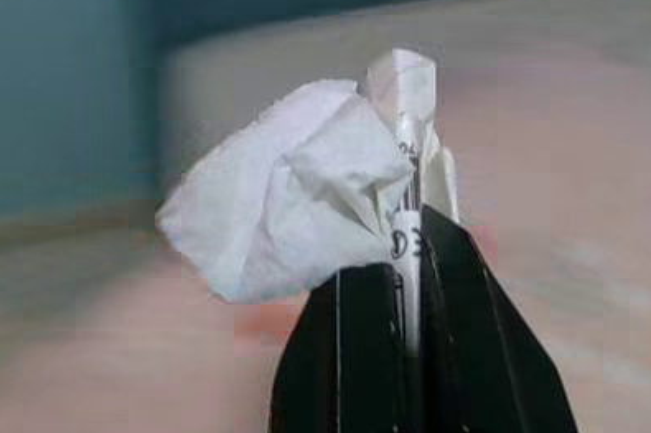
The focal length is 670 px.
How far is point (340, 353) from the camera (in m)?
0.07
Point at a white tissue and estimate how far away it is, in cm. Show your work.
Pixel: (304, 195)
Opposite edges: (159, 212), (450, 156)
Span in the image = √((450 - 159)² + (212 - 156)²) = 296 px
True span ≈ 4.4 cm
Distance = focal length · true span / span in the image = 670 · 4.4 / 296 = 10.0 cm
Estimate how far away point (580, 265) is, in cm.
35.9
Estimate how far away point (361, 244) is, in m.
0.09
